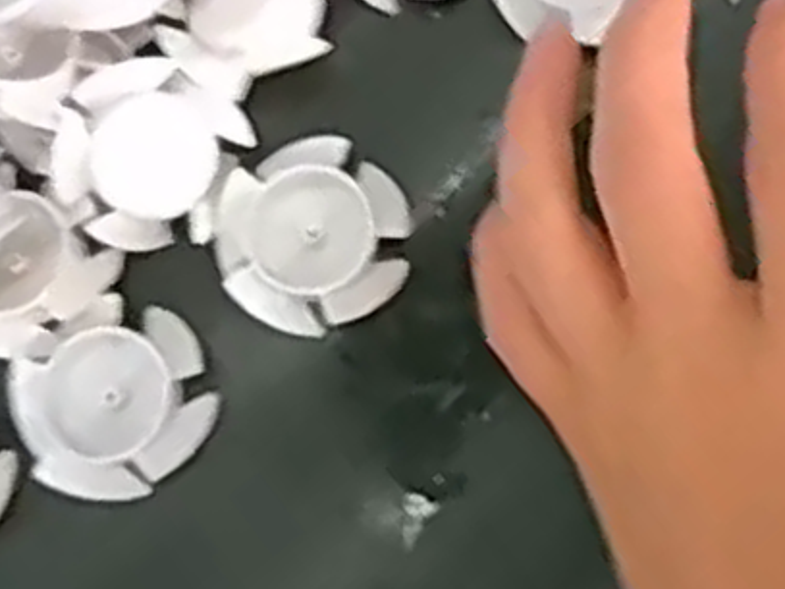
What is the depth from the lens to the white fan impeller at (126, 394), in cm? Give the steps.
Edges: (8, 406), (219, 406)
True size across the view ≈ 4.5 cm
Size in the image = 219 − 8 = 211 px
Focal length ≈ 1400 px
Distance = focal length × true size ÷ size in the image = 1400 × 4.5 ÷ 211 = 29.9 cm
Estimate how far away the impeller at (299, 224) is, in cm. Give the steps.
Edges: (314, 137), (314, 338)
True size across the view ≈ 4.4 cm
Size in the image = 338 − 137 = 201 px
Distance = focal length × true size ÷ size in the image = 1400 × 4.4 ÷ 201 = 30.6 cm
